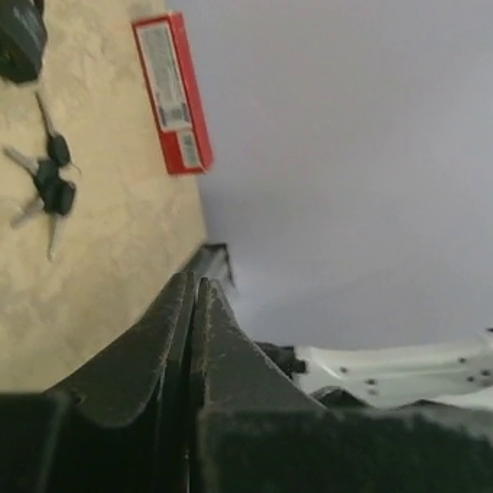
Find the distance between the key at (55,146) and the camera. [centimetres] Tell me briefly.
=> The camera is 44.5 centimetres from the key at (55,146).
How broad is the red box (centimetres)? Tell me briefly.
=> 5.9 centimetres wide.
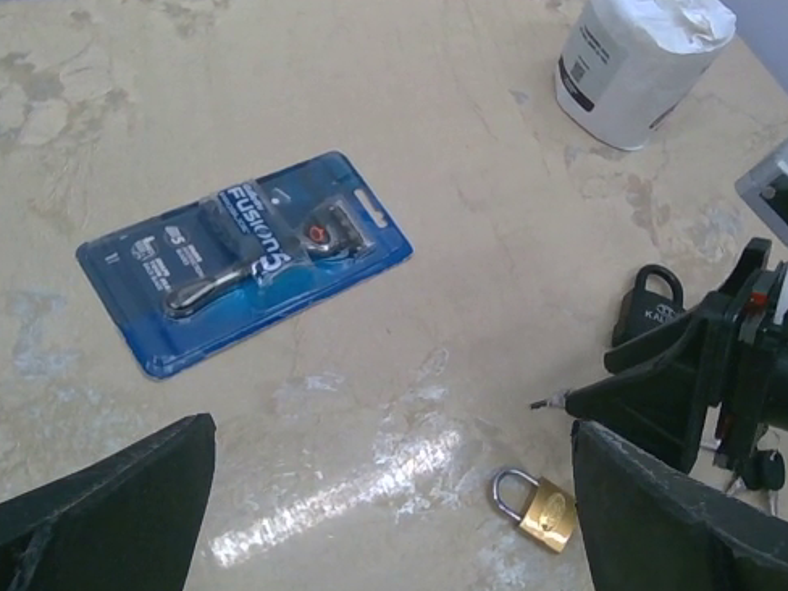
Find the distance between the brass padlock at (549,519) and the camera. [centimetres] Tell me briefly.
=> The camera is 38.6 centimetres from the brass padlock at (549,519).
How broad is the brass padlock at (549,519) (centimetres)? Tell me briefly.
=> 3.5 centimetres wide.
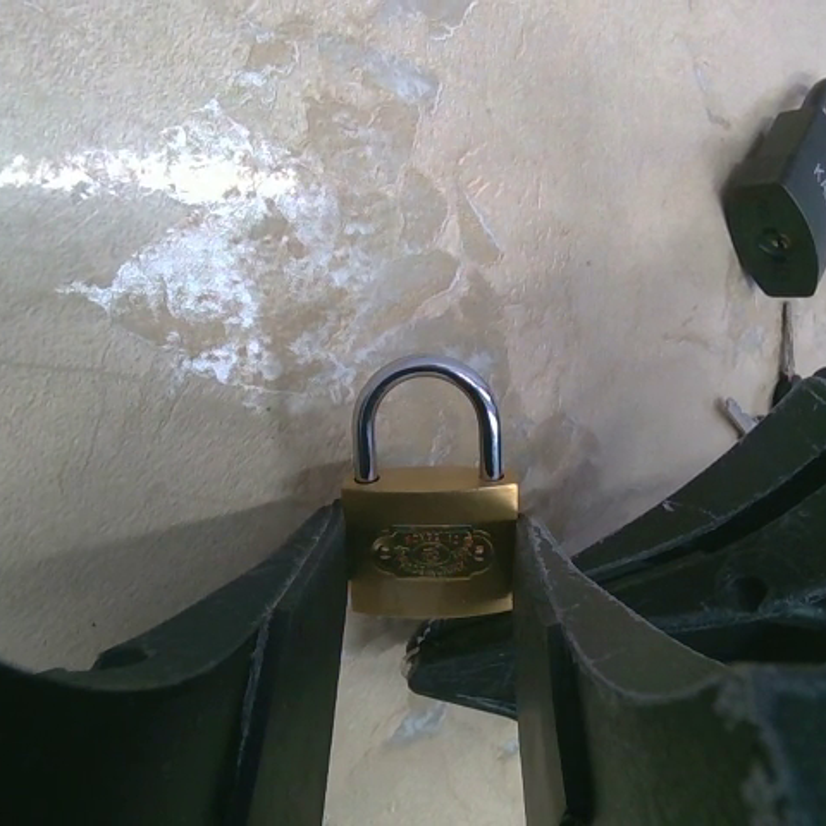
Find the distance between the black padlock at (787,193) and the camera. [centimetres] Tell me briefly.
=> The camera is 23.2 centimetres from the black padlock at (787,193).
